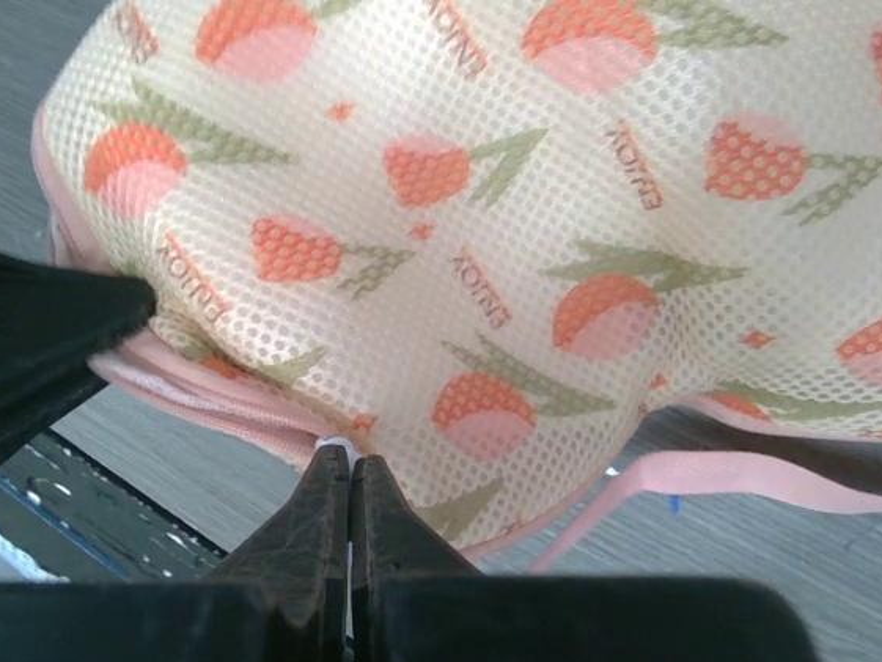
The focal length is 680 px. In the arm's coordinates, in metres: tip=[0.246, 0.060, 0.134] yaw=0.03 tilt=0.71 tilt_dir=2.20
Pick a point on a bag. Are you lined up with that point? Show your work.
Bag: pixel (500, 224)
Going straight down, the gripper lands at: (382, 443)
Gap right in the image ≈ 0.016 m
Gap up in the image ≈ 0.050 m
Image right, in the arm's axes = (cos(yaw), sin(yaw)) = (cos(0.03), sin(0.03)) = (1.000, 0.030)
Image up, in the arm's axes = (-sin(yaw), cos(yaw)) = (-0.030, 1.000)
Move = gap right × image right + gap up × image up = 0.016 × (1.000, 0.030) + 0.050 × (-0.030, 1.000) = (0.015, 0.050) m
Goal = tip + move = (0.246, 0.060) + (0.015, 0.050) = (0.261, 0.110) m
Distance to move = √(0.015² + 0.050²) = 0.052 m
Lined up (within 0.02 m)? 0.052 ≥ 0.02, so no
